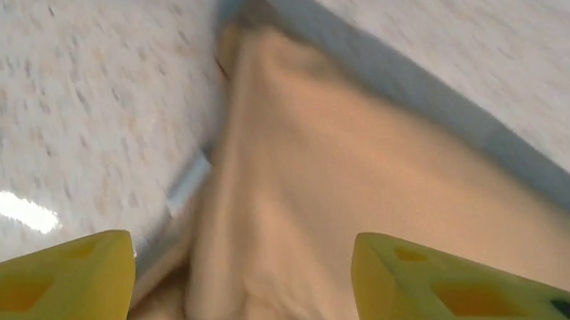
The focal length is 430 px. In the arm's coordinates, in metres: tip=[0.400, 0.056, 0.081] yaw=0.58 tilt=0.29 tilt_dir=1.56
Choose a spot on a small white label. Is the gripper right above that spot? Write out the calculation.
Small white label: at (188, 186)
Where the gripper would land: (212, 145)
Error right in the picture ≈ -0.010 m
Error up in the picture ≈ -0.016 m
Picture right, in the arm's axes = (cos(yaw), sin(yaw)) = (cos(0.58), sin(0.58)) = (0.836, 0.548)
Picture up, in the arm's axes = (-sin(yaw), cos(yaw)) = (-0.548, 0.836)
Move = error right · picture right + error up · picture up = -0.010 · (0.836, 0.548) + (-0.016) · (-0.548, 0.836) = (0.000, -0.019) m
Target = tip + move = (0.400, 0.056) + (0.000, -0.019) = (0.400, 0.037) m
Distance to move = √(0.000² + (-0.019)²) = 0.019 m
Lined up (within 0.02 m)? 0.019 < 0.02, so yes
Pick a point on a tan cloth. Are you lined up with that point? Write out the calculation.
Tan cloth: at (346, 186)
Where the gripper would land: (212, 145)
Error right in the picture ≈ 0.055 m
Error up in the picture ≈ -0.020 m
Picture right, in the arm's axes = (cos(yaw), sin(yaw)) = (cos(0.58), sin(0.58)) = (0.836, 0.548)
Picture up, in the arm's axes = (-sin(yaw), cos(yaw)) = (-0.548, 0.836)
Move = error right · picture right + error up · picture up = 0.055 · (0.836, 0.548) + (-0.020) · (-0.548, 0.836) = (0.057, 0.013) m
Target = tip + move = (0.400, 0.056) + (0.057, 0.013) = (0.457, 0.069) m
Distance to move = √(0.057² + 0.013²) = 0.058 m
Lined up (within 0.02 m)? 0.058 ≥ 0.02, so no
